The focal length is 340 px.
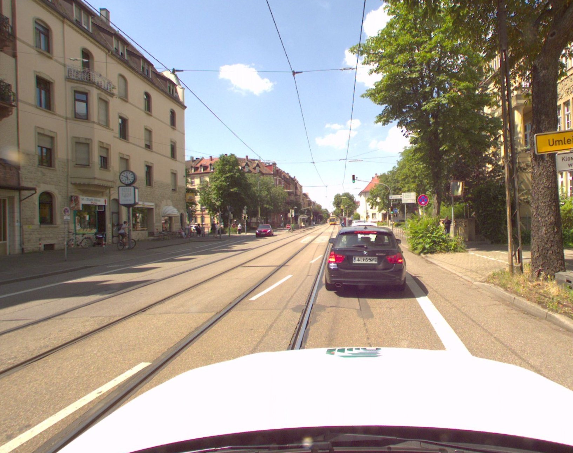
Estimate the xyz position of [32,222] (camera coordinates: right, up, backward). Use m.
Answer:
(-14.31, 0.27, -22.92)

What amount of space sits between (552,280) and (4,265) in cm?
2016

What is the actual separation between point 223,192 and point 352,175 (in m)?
28.1

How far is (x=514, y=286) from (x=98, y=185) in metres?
27.0

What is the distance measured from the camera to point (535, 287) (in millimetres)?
5884

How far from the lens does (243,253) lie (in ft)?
60.2

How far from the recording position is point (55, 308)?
759cm

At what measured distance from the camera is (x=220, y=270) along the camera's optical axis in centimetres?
1207

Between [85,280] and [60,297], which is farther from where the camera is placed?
[85,280]

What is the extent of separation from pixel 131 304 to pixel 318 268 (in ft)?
18.1

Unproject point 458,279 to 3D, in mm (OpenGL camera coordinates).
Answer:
(4679, -1412, -8531)

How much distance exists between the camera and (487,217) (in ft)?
53.5

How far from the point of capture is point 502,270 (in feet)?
27.2

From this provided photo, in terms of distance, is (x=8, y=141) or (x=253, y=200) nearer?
(x=8, y=141)

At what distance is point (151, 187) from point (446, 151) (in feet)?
93.7

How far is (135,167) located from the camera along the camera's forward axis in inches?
1308

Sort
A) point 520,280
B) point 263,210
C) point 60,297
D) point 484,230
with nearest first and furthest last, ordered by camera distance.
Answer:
point 520,280, point 60,297, point 484,230, point 263,210

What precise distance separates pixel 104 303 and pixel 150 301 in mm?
856

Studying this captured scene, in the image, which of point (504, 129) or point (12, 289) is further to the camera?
point (12, 289)

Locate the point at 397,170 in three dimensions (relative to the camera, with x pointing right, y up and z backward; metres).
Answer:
(18.38, 9.02, -53.33)

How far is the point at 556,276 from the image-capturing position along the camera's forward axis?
18.6ft

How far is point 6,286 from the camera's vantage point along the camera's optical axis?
463 inches

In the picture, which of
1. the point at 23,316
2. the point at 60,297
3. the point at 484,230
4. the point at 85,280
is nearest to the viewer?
the point at 23,316
